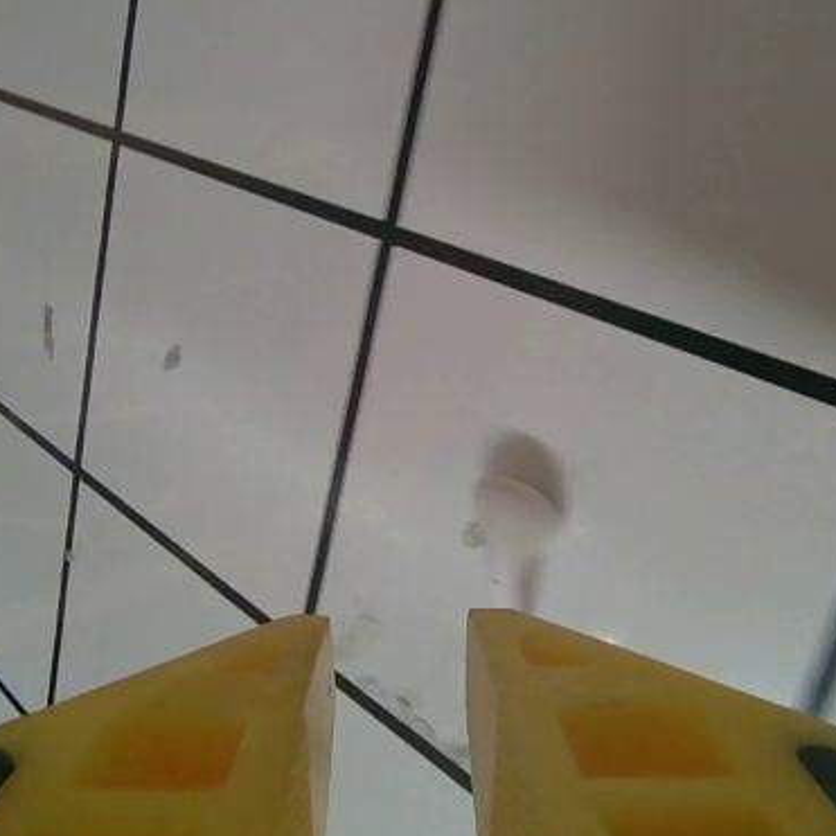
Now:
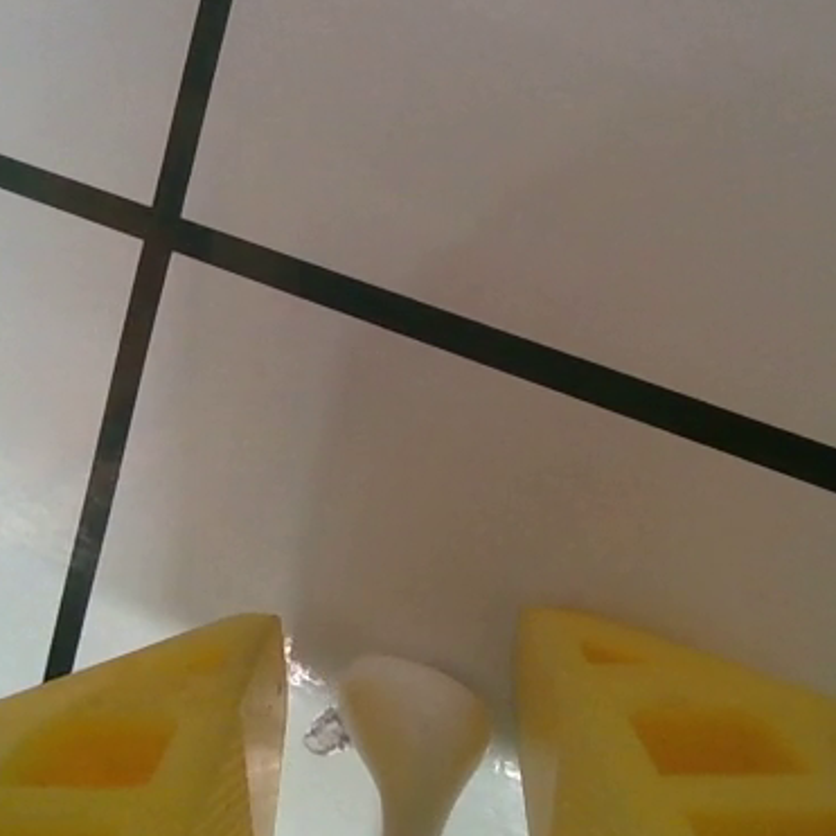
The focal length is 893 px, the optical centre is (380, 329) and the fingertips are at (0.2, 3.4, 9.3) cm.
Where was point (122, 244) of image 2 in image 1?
[367, 243]
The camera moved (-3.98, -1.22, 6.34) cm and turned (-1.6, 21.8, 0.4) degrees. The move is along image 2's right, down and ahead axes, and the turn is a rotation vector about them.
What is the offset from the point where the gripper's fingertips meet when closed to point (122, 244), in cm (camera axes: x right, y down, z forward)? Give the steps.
Match in image 1: (367, 243)
Lens distortion: small
Without the rotation = (367, 243) rotated by (1.6, -21.8, -0.4) degrees = (6, 211)
Parallax in x = 6 - 122 = -116 px
Pixels from centre = 6 - 380 = -374 px
Depth = (focal length × move right - pixels from centre × move ahead) / parallax = (893 × (-3.98) - (-374) × 6.34) / (-116) = (-3554.14 - (-2371.16)) / (-116) = -1182.98 / (-116) = 10.2 cm
Right of the camera = (x - centre x) × depth / focal length = (122 - 380) × 10.2 / 893 = -2.9 cm
Down from the camera = (y - centre y) × depth / focal length = (244 - 329) × 10.2 / 893 = -1.0 cm
Offset = (right, down, depth) - fingertips = (-2.9, -1.0, 10.2) - (0.2, 3.4, 9.3) = (-3.1, -4.4, 0.9) cm
Between the fingers? no
